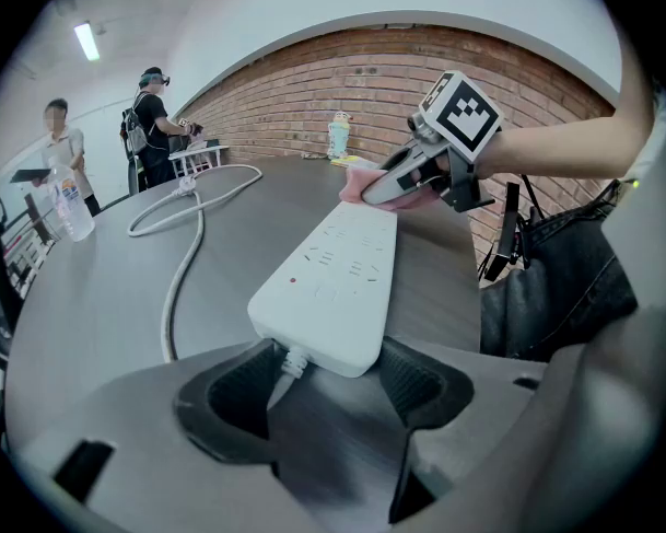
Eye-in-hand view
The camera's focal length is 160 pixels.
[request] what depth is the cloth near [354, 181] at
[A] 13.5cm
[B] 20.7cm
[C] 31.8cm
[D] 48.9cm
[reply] [B]
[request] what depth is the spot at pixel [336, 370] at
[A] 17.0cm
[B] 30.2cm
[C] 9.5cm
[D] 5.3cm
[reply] [C]
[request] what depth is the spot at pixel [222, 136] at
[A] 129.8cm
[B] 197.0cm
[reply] [A]
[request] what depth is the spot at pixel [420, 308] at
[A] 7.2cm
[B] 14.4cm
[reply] [B]
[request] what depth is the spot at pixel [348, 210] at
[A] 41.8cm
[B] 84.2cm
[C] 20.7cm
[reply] [C]
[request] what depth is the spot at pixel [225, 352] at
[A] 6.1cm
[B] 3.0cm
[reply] [A]
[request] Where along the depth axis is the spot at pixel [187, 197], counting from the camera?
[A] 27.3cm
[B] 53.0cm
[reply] [A]
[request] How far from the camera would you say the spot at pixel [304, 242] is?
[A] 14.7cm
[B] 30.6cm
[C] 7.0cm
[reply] [A]
